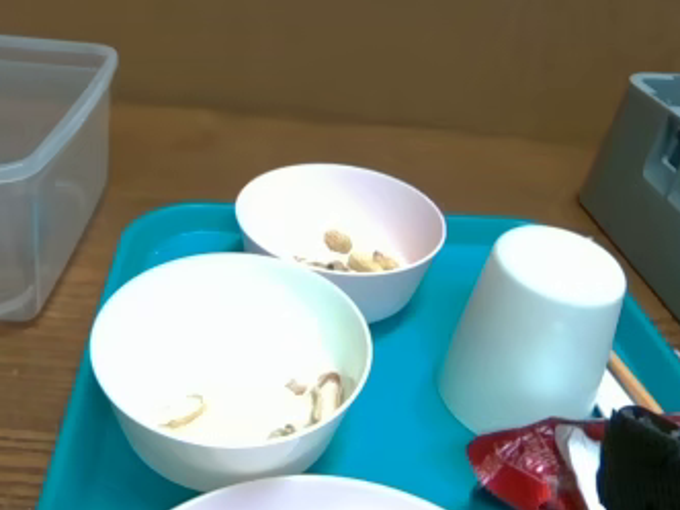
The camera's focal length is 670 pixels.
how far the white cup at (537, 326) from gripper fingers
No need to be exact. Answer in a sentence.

The distance separating the white cup at (537, 326) from the fingertips is 21 centimeters.

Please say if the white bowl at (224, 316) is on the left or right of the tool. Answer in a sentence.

With the gripper as reference, the white bowl at (224, 316) sits to the left.

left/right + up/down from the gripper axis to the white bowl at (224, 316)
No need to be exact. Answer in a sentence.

It's 3 centimeters to the left and 12 centimeters down in the gripper's frame.

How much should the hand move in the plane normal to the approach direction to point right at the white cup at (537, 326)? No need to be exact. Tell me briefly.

It's 11 centimeters to the right and 10 centimeters down.

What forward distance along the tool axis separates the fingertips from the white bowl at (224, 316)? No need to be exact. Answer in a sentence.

Along the tool axis, the white bowl at (224, 316) sits beyond the tool tip by 20 centimeters.

